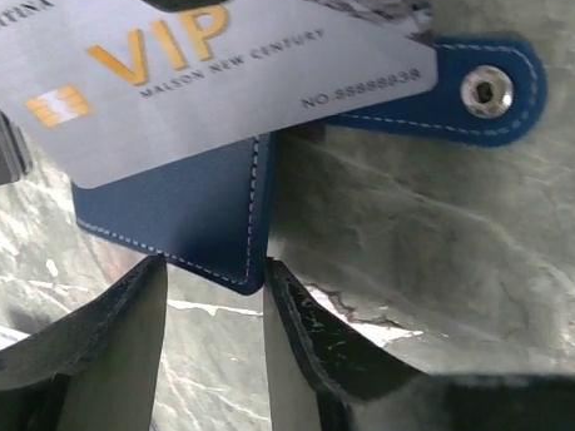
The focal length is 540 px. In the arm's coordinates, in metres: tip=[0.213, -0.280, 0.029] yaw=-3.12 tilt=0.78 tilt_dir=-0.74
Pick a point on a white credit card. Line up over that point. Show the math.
White credit card: pixel (137, 85)
Where the gripper would land: (214, 268)
Gap right in the picture ≈ 0.002 m
Gap up in the picture ≈ 0.053 m
Picture right, in the arm's axes = (cos(yaw), sin(yaw)) = (cos(-3.12), sin(-3.12)) = (-1.000, -0.022)
Picture up, in the arm's axes = (-sin(yaw), cos(yaw)) = (0.022, -1.000)
Move = gap right × picture right + gap up × picture up = 0.002 × (-1.000, -0.022) + 0.053 × (0.022, -1.000) = (-0.001, -0.053) m
Goal = tip + move = (0.213, -0.280) + (-0.001, -0.053) = (0.212, -0.333) m
Distance to move = √((-0.001)² + (-0.053)²) = 0.053 m
Lined up before the move (within 0.02 m)? 0.053 ≥ 0.02, so no
